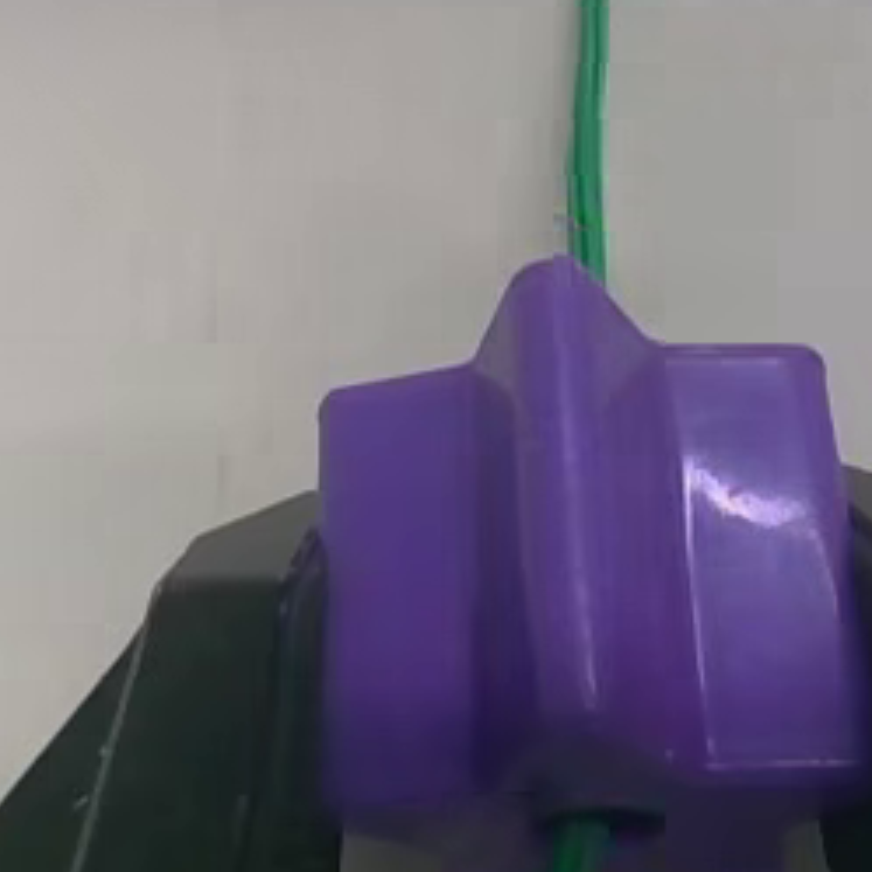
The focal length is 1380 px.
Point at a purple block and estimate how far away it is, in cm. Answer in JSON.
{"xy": [586, 523], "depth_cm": 7.4}
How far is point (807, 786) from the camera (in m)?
0.07
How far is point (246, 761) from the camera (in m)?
0.07
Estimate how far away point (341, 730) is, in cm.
7.6
